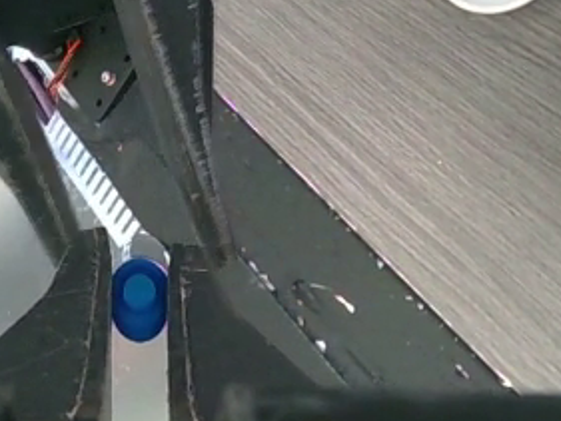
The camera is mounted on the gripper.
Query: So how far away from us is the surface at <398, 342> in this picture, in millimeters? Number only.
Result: 420
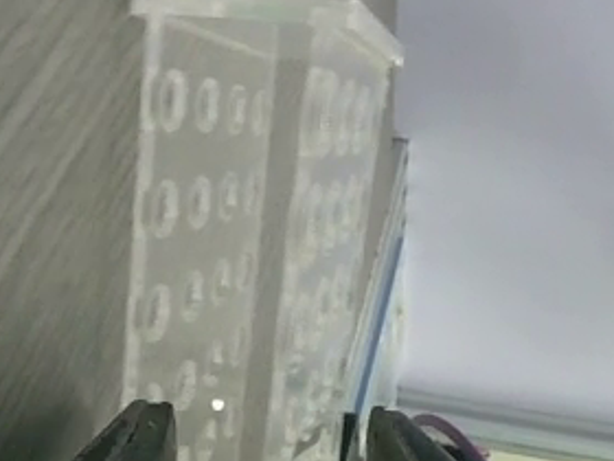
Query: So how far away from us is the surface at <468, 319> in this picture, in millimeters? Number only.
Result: 695
